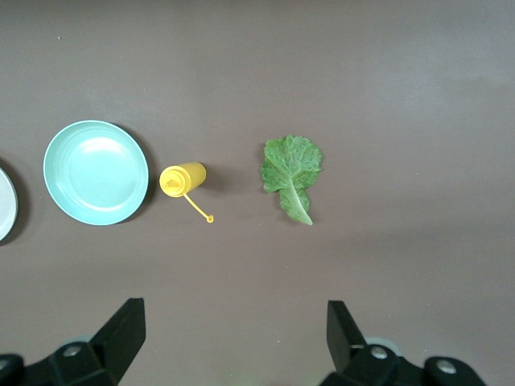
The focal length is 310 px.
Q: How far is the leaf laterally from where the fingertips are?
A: right by 0.074 m
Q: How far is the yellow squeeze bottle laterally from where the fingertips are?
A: left by 0.106 m
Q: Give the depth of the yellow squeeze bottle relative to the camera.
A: about 0.458 m
